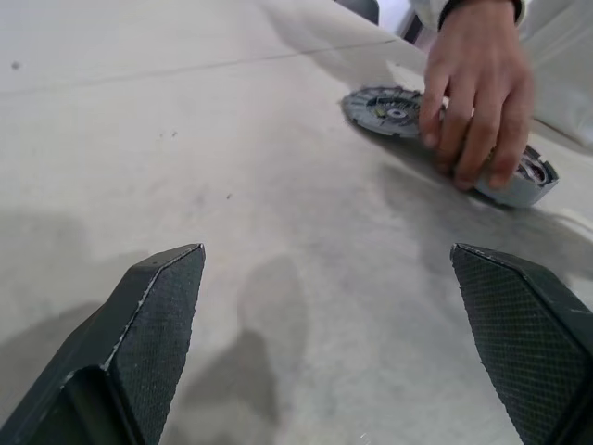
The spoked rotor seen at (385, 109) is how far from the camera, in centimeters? 27.9 cm.
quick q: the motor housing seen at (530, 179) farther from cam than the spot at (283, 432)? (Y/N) Y.
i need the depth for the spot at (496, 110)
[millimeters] 230 mm.
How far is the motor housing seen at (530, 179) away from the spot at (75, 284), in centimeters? 26.9 cm.
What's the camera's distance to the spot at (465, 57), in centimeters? 24.9 cm.
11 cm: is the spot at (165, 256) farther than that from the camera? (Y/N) N.
